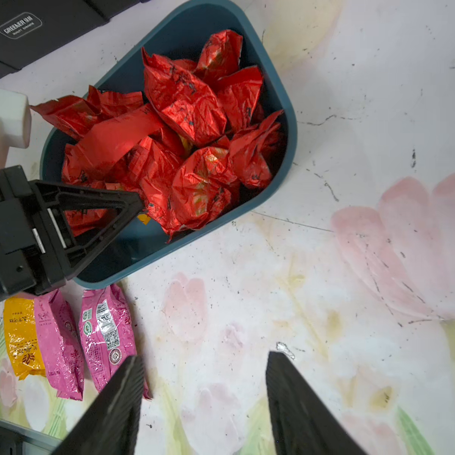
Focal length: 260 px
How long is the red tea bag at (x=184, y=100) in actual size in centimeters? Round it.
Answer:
8
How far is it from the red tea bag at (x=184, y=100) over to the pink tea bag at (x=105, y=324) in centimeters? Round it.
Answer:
23
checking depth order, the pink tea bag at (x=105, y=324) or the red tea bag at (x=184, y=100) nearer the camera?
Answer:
red tea bag
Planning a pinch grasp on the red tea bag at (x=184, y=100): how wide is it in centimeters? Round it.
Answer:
4
